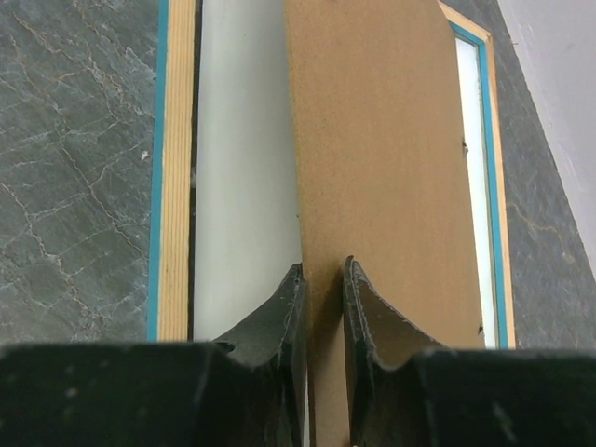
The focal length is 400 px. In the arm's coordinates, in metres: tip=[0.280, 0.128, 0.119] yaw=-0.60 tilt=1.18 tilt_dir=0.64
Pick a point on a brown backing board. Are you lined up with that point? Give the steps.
Brown backing board: pixel (386, 211)
Going straight down, the gripper lands at: (213, 279)
Error right in the picture ≈ 0.049 m
Error up in the picture ≈ 0.031 m
Picture right, in the arm's axes = (cos(yaw), sin(yaw)) = (cos(-0.60), sin(-0.60)) = (0.825, -0.565)
Picture up, in the arm's axes = (-sin(yaw), cos(yaw)) = (0.565, 0.825)
Move = error right × picture right + error up × picture up = 0.049 × (0.825, -0.565) + 0.031 × (0.565, 0.825) = (0.058, -0.002) m
Goal = tip + move = (0.280, 0.128) + (0.058, -0.002) = (0.338, 0.126) m
Length of the move = √(0.058² + (-0.002)²) = 0.058 m
Lined up (within 0.02 m)? 0.058 ≥ 0.02, so no
